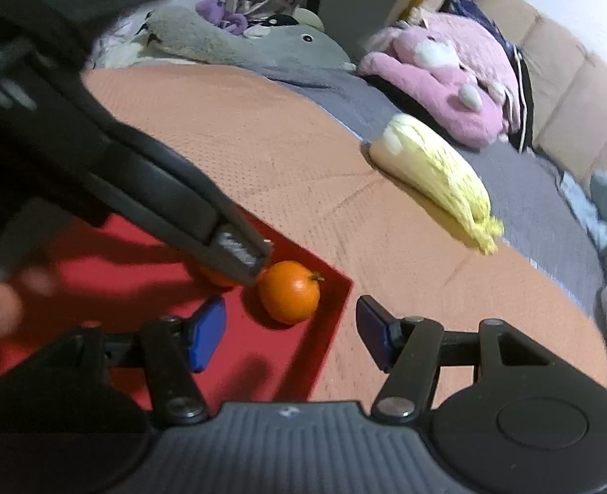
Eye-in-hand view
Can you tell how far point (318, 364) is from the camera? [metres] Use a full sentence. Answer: Point (318, 364) is at a depth of 0.190m.
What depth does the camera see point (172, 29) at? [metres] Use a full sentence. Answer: Along the camera's viewing axis, point (172, 29) is 0.748m out.
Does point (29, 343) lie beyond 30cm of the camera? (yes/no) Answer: no
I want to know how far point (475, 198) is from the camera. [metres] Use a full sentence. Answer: Point (475, 198) appears at a camera distance of 0.433m.
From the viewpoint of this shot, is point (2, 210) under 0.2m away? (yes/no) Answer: yes
